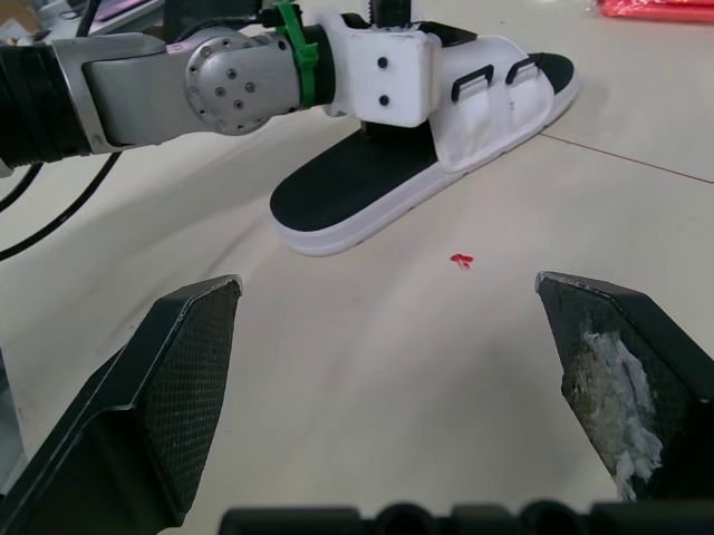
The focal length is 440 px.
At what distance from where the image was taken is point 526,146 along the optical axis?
0.32 metres

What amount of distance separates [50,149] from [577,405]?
10.50 inches

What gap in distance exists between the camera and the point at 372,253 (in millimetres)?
278

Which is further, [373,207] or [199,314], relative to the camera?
[373,207]

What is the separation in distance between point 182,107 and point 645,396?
256 millimetres

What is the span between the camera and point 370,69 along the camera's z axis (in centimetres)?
24.6

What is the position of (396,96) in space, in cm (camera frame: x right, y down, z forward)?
(2.1, -9.6, 24.4)

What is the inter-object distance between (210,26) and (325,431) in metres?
0.23

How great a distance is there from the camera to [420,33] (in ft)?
0.73

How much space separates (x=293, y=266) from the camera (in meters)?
0.29

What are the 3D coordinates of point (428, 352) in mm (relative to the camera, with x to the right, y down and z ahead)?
(36, 42, 222)

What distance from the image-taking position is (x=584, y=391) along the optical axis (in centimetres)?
8.1

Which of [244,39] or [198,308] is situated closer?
[198,308]

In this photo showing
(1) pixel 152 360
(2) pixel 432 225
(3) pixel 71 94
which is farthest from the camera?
(2) pixel 432 225

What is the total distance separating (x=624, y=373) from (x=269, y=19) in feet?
0.86

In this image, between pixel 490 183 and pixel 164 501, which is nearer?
pixel 164 501

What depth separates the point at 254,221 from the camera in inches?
13.11

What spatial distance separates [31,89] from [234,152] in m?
0.20

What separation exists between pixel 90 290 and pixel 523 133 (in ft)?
1.11

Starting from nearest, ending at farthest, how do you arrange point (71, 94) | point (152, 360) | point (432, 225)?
point (152, 360), point (71, 94), point (432, 225)

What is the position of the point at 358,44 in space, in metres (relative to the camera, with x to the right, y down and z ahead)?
(0.000, -0.125, 0.242)

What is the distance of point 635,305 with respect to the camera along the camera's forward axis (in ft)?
0.23

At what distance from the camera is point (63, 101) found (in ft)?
0.73
